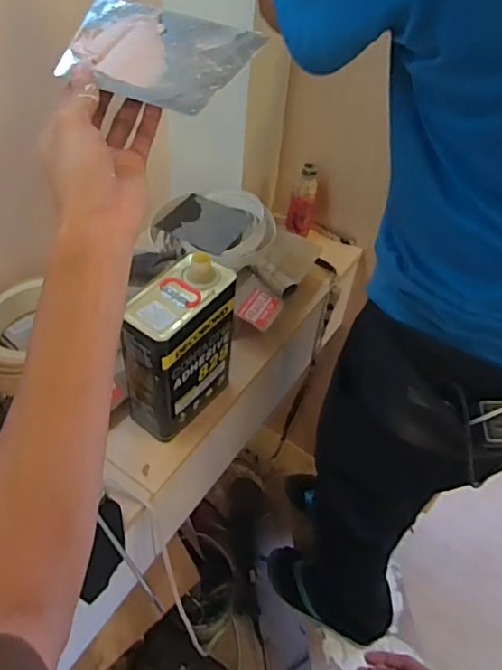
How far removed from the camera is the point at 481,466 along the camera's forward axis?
0.684 m

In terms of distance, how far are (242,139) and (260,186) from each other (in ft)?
0.538

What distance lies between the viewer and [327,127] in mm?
1095

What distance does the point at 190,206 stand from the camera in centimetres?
100.3

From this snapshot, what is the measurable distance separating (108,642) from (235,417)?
1.860 ft

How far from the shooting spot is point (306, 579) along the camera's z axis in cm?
129.7

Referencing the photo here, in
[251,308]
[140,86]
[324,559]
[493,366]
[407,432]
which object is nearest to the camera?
[140,86]

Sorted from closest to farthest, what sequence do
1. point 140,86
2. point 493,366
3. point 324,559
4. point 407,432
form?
point 140,86
point 493,366
point 407,432
point 324,559

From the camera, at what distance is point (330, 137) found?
110.9cm

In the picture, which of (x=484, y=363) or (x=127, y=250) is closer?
(x=127, y=250)

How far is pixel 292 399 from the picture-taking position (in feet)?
4.771

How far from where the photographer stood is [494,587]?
159.6 cm

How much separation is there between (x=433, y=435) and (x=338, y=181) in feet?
2.085

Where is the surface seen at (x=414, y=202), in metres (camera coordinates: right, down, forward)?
(0.168, -0.144, 0.595)

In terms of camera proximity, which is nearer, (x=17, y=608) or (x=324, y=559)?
(x=17, y=608)

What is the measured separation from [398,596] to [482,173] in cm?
108.9

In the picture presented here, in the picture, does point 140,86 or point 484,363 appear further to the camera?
point 484,363

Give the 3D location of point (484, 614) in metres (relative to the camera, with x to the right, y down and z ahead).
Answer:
(0.565, 0.684, 1.531)

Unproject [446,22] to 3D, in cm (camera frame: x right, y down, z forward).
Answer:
(14.0, -23.0, 40.3)

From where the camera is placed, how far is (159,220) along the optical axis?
38.38 inches

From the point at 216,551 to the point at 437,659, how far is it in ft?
1.869

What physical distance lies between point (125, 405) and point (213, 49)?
23.68 inches

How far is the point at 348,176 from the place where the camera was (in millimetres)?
1157
